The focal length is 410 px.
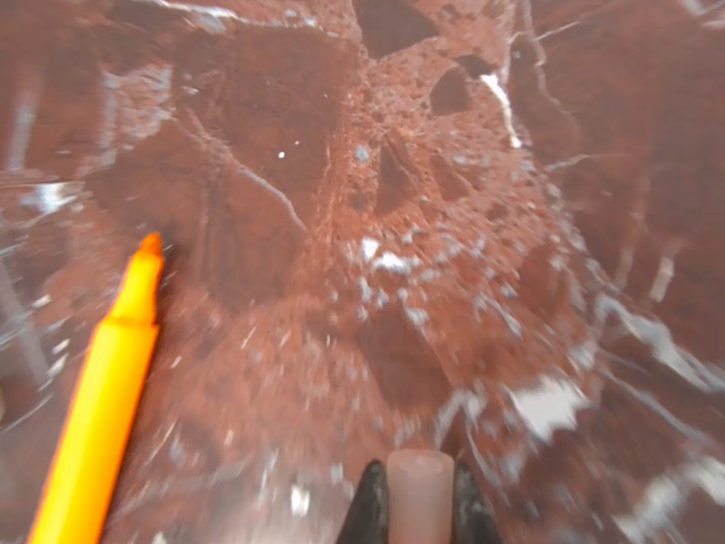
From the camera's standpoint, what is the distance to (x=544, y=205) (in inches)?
5.04

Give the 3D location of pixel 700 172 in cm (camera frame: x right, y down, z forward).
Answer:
(11.1, -3.1, 12.2)

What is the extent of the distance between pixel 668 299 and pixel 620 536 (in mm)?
66

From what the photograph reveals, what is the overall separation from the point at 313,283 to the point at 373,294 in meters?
0.020

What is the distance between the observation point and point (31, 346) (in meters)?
0.147

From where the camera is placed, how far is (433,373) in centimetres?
12.7

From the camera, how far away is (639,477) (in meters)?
0.116

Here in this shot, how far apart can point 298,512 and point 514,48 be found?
15.6 centimetres

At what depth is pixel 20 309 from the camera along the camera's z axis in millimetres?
149

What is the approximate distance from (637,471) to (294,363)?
10.6cm

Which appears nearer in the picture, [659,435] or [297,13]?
[659,435]

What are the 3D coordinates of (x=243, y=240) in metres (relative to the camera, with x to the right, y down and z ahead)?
(-0.038, -0.010, 0.141)

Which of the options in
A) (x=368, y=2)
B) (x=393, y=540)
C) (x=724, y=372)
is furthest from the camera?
(x=368, y=2)

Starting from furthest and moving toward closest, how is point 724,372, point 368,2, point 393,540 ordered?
point 368,2, point 724,372, point 393,540

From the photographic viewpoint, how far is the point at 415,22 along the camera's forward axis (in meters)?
0.142

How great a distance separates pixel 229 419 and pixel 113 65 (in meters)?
0.123

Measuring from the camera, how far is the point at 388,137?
0.138m

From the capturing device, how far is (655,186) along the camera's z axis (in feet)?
0.405

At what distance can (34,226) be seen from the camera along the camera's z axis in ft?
0.499

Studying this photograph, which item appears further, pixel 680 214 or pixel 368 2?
pixel 368 2

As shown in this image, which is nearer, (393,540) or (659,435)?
(393,540)

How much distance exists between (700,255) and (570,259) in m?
0.041

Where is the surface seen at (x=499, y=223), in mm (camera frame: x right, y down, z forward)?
(45, -15, 130)
